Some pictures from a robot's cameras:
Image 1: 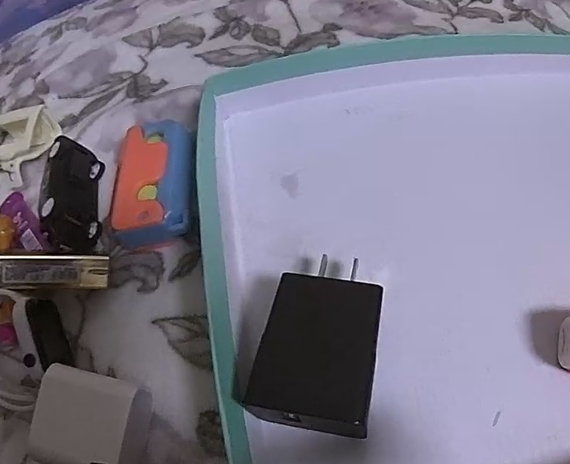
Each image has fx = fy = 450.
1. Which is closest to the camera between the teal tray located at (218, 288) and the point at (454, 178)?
teal tray located at (218, 288)
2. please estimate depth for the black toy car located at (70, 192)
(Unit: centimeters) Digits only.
21.8
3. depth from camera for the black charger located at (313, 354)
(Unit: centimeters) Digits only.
14.3
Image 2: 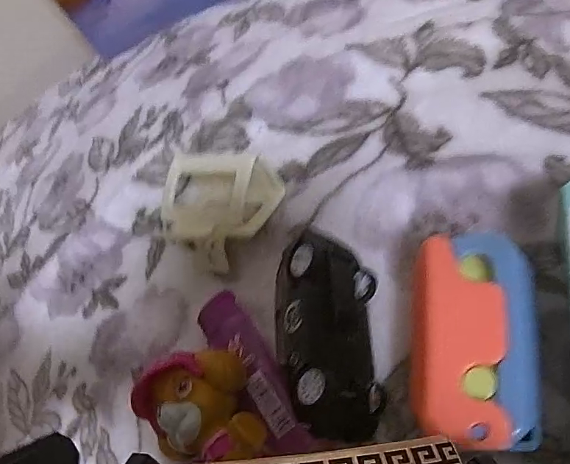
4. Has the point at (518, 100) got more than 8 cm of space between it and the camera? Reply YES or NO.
YES
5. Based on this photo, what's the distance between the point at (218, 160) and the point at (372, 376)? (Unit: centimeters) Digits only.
11.4
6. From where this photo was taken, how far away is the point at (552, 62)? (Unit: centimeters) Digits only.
18.4
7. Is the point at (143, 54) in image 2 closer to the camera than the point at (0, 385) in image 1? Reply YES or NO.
NO
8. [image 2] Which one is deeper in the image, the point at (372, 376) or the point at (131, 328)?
point at (131, 328)
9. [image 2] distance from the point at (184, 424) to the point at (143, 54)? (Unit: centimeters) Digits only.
34.0
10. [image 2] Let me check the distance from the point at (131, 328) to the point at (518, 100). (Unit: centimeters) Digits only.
21.6
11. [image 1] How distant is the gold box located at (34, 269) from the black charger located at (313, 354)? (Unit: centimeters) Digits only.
13.0
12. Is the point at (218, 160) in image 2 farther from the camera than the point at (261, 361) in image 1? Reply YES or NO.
YES
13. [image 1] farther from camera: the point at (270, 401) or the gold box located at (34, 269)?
gold box located at (34, 269)
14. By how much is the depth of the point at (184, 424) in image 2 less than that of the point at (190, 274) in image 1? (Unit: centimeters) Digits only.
6.5
